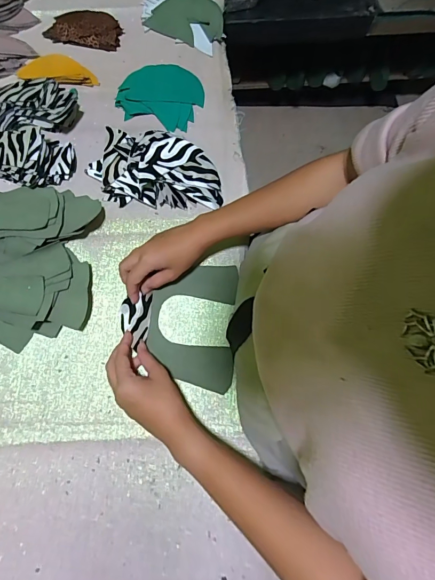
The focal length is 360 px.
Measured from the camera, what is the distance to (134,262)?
46.6cm

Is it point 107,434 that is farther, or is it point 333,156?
point 107,434

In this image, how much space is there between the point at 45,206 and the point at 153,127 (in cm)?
21.9

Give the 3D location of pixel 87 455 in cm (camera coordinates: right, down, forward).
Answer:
(-16.6, 18.9, 47.8)

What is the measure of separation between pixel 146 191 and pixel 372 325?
0.374 m

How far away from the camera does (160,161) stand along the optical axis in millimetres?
485

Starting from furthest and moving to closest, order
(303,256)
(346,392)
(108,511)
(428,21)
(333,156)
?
(428,21), (108,511), (333,156), (303,256), (346,392)

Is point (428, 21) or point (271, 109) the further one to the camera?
point (271, 109)

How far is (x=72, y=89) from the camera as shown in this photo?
51.8 centimetres

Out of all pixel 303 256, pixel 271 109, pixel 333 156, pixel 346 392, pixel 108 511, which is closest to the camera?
pixel 346 392

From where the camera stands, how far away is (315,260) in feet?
0.874

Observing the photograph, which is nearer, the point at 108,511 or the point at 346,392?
the point at 346,392

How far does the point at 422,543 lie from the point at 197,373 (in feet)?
1.048

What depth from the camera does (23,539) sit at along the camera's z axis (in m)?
0.458

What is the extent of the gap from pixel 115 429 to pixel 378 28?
1009 millimetres

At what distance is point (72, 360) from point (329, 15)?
90.1 centimetres

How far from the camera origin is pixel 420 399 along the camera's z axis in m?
0.216

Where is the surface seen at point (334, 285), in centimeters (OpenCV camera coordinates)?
(7.1, -0.9, 25.5)

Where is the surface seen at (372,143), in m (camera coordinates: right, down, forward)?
(0.143, -0.144, 0.348)

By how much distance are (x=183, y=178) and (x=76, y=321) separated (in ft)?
0.814

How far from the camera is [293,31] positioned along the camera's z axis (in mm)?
782

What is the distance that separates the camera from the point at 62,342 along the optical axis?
0.489m

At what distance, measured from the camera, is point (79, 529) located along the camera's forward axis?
0.470 m
